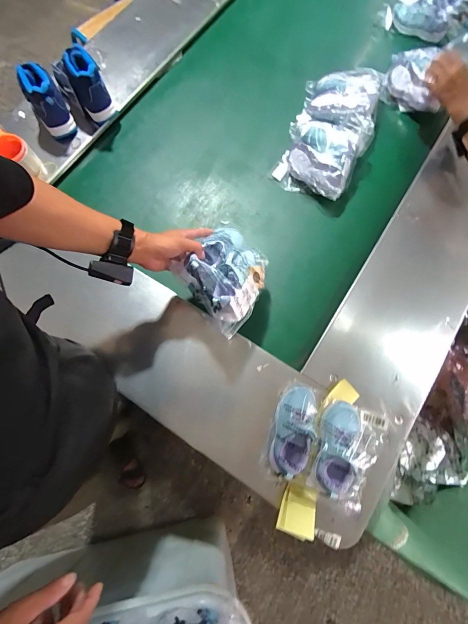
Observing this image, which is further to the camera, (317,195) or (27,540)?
(27,540)

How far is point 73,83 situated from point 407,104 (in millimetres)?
905

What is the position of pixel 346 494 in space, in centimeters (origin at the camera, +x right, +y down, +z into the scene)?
(19.5, 31.7, 52.3)

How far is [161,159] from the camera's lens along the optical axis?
0.841 metres

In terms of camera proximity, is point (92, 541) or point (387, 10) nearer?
point (387, 10)

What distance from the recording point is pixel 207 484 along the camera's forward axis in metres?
1.339

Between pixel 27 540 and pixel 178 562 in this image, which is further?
pixel 27 540

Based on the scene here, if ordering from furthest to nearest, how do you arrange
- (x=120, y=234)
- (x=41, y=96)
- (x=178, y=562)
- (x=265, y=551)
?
(x=265, y=551), (x=178, y=562), (x=41, y=96), (x=120, y=234)

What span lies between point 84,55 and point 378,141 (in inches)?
32.58

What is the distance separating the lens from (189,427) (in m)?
0.617

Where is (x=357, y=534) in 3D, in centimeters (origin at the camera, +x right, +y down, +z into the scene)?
(22.4, 40.3, 54.5)

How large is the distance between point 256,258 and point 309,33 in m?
0.929

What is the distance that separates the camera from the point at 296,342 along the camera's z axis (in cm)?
71.3

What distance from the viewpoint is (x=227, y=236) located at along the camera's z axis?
63.0cm

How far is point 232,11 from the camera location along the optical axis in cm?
96.5

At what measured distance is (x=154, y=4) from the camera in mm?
953

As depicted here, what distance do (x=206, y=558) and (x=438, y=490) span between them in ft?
2.523

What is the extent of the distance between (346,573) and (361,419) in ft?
3.197

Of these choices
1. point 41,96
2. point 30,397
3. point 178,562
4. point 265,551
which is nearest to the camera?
point 30,397

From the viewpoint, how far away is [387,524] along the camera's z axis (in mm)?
643

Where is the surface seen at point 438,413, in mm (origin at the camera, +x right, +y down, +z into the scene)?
(702, 350, 1033)

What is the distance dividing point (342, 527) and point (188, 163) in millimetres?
929

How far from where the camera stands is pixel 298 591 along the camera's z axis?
1.137 meters
